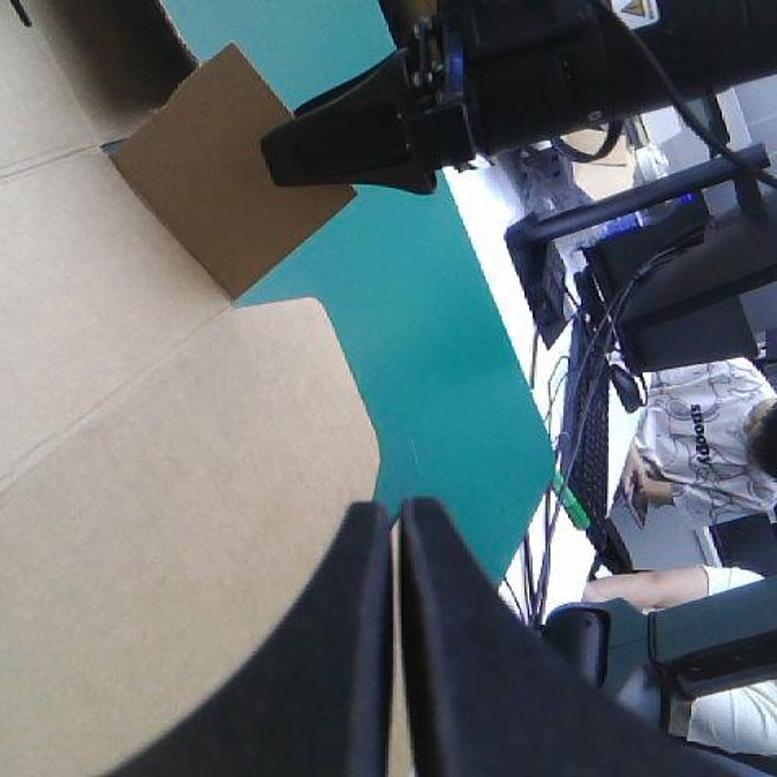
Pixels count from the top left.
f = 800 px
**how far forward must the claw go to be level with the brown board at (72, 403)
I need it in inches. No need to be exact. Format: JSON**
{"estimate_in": 8}

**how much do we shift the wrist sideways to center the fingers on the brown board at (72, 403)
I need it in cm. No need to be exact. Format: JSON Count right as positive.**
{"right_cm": -13}

